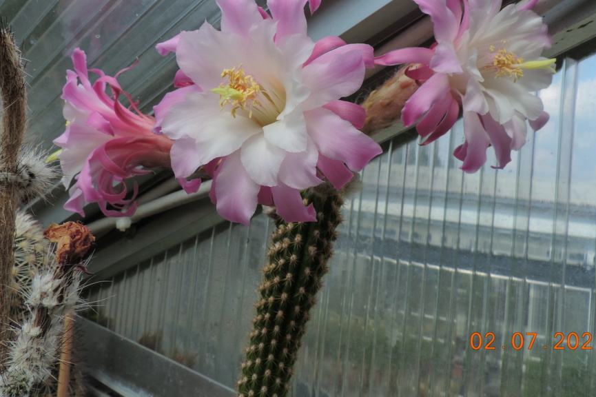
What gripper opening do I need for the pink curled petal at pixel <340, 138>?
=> The pink curled petal at pixel <340, 138>: about 17 millimetres.
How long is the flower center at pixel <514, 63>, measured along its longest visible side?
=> around 32 millimetres
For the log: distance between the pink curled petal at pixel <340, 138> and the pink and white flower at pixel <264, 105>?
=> That's roughly 49 millimetres.
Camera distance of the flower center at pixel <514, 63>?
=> That's 315 millimetres.
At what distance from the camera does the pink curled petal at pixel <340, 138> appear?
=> Estimated at 278 millimetres.
